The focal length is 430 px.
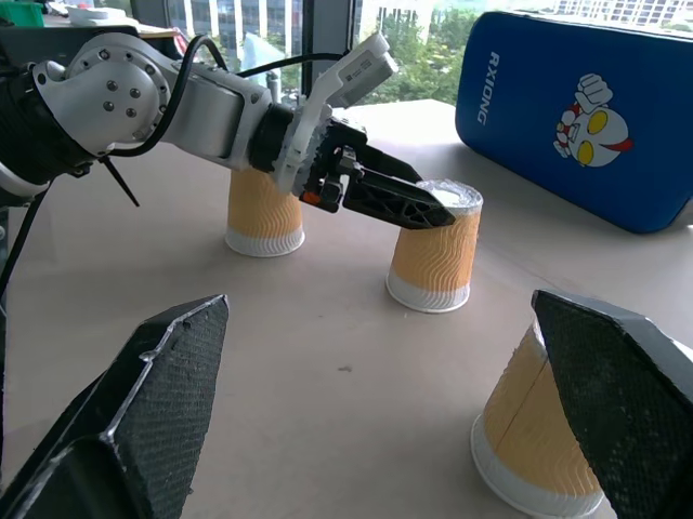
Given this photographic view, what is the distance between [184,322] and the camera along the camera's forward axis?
0.078 meters

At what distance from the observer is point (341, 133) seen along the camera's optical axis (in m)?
0.293

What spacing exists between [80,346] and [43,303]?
6.2cm

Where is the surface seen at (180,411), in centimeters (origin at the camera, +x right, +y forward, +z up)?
(-2.8, 7.4, -2.6)

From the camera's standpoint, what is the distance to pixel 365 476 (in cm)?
21.0

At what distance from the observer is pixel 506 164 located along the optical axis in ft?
1.915

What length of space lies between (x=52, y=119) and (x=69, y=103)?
15 mm

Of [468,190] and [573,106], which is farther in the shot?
[573,106]

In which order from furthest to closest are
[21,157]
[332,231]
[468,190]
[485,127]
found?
[485,127] → [332,231] → [468,190] → [21,157]

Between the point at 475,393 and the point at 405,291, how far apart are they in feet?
0.310

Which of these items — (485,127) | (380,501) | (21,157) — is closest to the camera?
(380,501)

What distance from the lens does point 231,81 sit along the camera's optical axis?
28.0cm

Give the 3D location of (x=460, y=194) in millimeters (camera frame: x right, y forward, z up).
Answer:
(89, 320, 50)

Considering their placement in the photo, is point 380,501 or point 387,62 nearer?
point 380,501

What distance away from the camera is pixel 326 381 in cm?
25.8

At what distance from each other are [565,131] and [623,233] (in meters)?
0.131

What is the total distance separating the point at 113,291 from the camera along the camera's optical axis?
319 millimetres

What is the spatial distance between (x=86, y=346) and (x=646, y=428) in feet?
0.978

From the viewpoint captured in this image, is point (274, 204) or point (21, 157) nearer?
point (21, 157)

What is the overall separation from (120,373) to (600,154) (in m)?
0.521

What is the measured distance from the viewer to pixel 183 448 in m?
0.075

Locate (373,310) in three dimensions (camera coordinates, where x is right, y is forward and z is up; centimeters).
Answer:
(2.3, 31.5, -3.7)

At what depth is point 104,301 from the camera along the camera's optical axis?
30.9 cm
